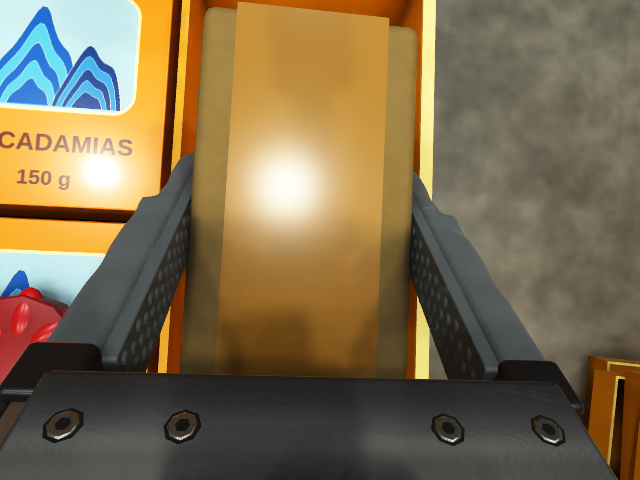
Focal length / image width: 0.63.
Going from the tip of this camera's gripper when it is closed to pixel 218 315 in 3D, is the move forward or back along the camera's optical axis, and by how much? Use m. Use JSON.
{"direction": "back", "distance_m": 0.046}

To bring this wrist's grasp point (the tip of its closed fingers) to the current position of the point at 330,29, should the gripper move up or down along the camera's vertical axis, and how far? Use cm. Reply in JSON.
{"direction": "up", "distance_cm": 4.2}

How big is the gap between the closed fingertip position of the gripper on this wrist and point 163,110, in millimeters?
95

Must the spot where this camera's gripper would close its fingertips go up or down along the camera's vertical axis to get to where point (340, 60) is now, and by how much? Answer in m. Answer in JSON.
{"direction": "up", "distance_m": 0.032}

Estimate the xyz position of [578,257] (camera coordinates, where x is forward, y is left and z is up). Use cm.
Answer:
(126.1, -79.8, -5.4)

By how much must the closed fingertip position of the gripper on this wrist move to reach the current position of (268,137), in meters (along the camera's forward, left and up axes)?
(-0.041, 0.008, 0.007)

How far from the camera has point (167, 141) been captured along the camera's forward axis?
0.707 feet

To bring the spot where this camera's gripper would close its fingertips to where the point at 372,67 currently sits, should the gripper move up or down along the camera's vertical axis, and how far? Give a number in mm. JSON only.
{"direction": "up", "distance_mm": 30}

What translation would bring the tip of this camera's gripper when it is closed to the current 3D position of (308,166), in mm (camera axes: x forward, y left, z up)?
(-41, -4, -2)

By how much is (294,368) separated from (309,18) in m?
0.11

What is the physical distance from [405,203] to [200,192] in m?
0.06

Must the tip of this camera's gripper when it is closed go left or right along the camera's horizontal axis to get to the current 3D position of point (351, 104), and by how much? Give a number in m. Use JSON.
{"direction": "right", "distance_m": 0.018}

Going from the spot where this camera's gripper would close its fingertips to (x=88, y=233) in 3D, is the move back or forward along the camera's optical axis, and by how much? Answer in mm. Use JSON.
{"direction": "forward", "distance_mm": 36}

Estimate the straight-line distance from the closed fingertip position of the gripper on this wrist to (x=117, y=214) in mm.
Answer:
117

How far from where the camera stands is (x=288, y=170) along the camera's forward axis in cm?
12.5

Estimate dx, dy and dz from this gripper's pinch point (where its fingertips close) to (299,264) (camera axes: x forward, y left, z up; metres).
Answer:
(-0.043, -0.002, -0.032)

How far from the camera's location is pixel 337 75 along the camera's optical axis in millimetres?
128

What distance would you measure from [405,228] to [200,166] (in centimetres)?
6.6

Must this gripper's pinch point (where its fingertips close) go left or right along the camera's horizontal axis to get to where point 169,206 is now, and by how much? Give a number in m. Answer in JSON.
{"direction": "left", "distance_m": 0.037}

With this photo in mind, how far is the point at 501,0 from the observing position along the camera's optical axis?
4.238 ft
